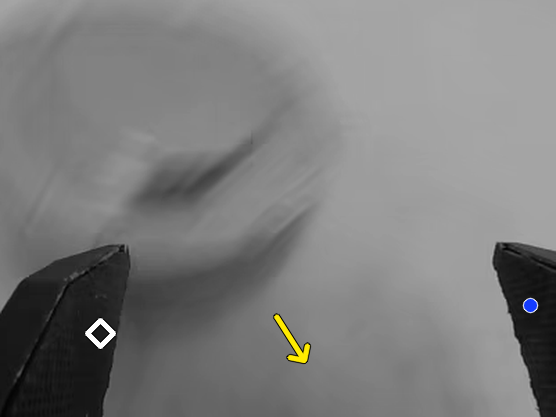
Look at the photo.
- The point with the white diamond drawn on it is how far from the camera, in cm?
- It's roughly 8.4 cm from the lens.
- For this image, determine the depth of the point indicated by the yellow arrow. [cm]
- It's roughly 13.3 cm from the lens.
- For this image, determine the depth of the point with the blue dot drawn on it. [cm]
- The depth is 9.1 cm.
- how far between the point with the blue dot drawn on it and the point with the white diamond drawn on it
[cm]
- Approximately 7.0 cm.
